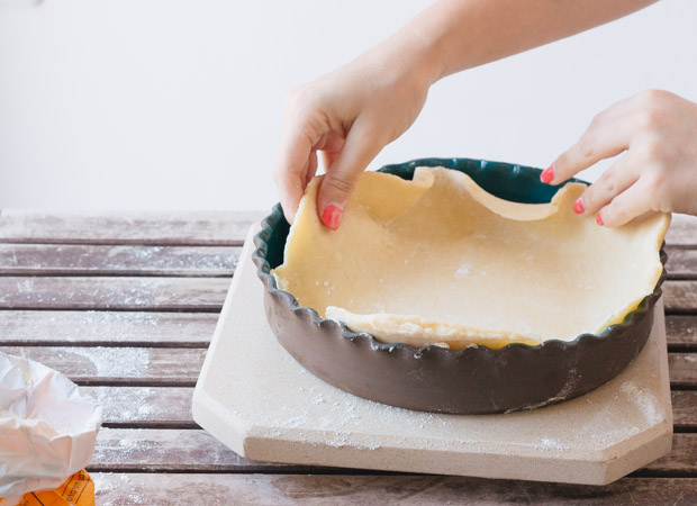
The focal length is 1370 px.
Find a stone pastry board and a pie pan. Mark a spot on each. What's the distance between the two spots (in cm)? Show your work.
Stone pastry board: pixel (409, 437), depth: about 86.5 cm
Pie pan: pixel (435, 361), depth: about 85.2 cm
Difference in the image plane: about 5.2 cm
Depth difference = 86.5 - 85.2 = 1.3 cm
Total distance = sqrt(difference in the image plane^2 + depth difference^2) = sqrt(5.2^2 + 1.3^2) = 5.4 cm
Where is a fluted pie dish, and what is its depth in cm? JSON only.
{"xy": [460, 287], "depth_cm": 101.2}
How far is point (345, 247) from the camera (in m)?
1.003
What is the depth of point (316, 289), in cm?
96.6
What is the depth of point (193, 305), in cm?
104.0
